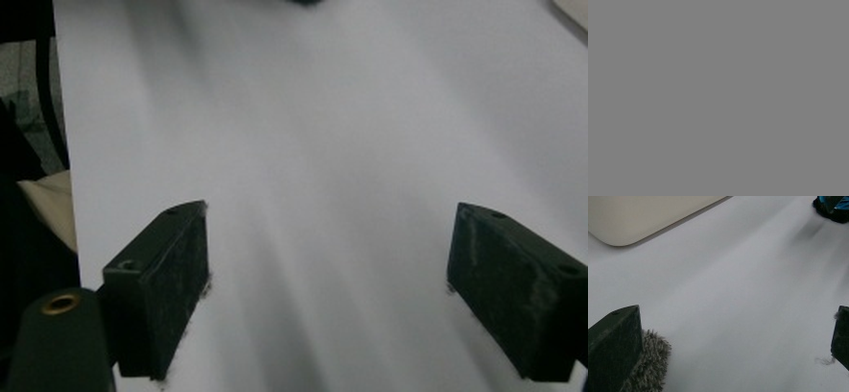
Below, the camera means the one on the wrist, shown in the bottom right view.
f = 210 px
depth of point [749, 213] around 12.2 inches
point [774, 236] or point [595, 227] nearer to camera point [595, 227]
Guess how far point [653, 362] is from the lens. around 5.6 inches
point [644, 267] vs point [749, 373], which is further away point [644, 267]
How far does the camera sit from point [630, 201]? around 8.5 inches
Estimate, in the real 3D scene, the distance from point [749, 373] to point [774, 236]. around 7.2 inches
